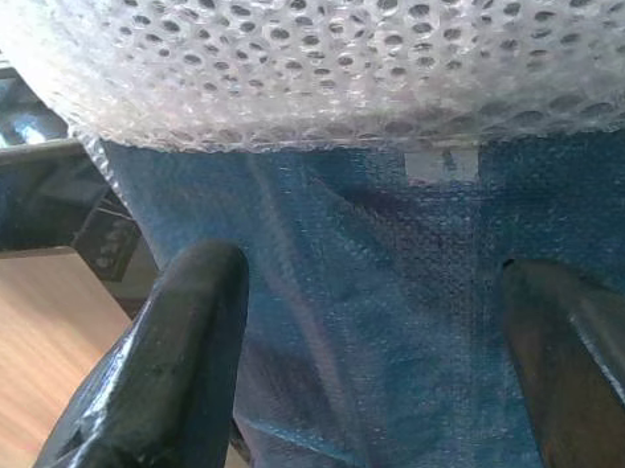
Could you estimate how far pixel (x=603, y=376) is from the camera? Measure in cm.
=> 6.4 cm.
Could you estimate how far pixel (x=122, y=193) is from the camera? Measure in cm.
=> 24.8 cm.
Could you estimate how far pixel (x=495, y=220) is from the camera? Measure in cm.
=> 18.7 cm.
